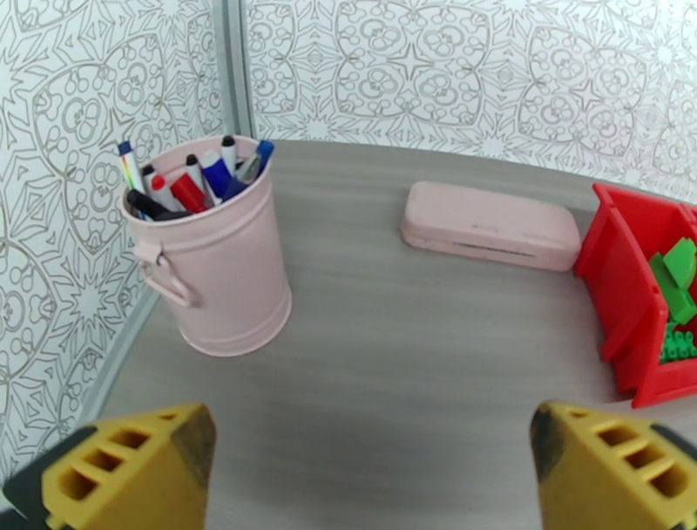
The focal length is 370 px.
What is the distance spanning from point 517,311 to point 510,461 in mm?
121

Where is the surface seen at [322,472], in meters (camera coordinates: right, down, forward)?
(-0.023, 0.121, 0.175)

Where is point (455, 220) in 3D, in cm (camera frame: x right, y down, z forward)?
(7.5, -2.8, 29.3)

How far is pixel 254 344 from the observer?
0.761 feet

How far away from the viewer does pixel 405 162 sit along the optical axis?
42.6 centimetres

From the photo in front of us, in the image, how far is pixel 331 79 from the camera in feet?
1.43

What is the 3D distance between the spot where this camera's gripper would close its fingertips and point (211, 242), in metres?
0.12

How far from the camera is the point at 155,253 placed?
15.9 cm

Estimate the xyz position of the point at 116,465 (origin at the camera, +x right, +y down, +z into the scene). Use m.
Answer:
(-0.054, 0.046, 0.053)

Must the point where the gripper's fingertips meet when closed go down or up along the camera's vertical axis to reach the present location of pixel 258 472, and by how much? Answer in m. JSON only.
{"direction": "down", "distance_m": 0.075}

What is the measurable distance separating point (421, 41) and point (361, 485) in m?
0.45

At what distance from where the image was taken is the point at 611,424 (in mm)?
67

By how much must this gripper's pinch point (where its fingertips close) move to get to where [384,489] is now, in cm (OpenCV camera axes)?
(0.9, 8.0, 7.7)

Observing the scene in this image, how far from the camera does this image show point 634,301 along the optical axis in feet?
0.64

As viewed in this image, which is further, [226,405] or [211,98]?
[211,98]

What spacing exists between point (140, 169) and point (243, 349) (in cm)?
13.6

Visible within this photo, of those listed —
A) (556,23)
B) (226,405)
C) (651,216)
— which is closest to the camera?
(226,405)

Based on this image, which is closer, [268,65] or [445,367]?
[445,367]

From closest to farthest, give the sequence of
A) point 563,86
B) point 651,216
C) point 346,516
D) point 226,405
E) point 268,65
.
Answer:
point 346,516 < point 226,405 < point 651,216 < point 563,86 < point 268,65

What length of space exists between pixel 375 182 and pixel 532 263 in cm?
18.7

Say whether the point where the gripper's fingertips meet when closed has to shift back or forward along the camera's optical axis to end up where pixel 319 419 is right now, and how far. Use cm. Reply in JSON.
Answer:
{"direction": "forward", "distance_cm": 10.9}

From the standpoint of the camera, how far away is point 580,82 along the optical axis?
0.37 metres

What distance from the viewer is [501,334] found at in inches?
9.74

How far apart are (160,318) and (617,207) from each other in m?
0.39

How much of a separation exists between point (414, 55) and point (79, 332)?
472 mm

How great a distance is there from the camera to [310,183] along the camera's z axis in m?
0.39

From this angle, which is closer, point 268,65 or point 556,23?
point 556,23
